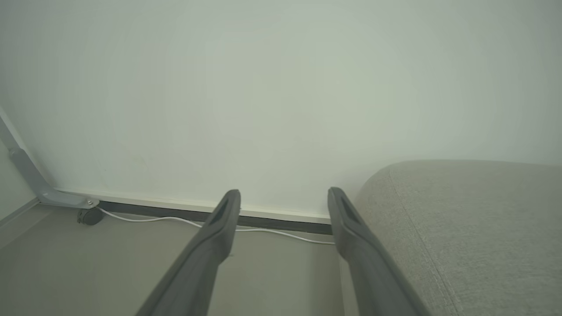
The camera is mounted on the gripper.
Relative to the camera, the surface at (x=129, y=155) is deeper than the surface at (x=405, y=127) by 14.1 cm.
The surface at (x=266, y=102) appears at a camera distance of 48.4 cm.
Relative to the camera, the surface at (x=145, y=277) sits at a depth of 54.4 cm.
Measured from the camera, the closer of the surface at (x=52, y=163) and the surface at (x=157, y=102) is the surface at (x=157, y=102).
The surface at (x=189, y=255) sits 7.3 cm from the camera.
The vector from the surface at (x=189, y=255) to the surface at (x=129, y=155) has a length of 67.9 cm.
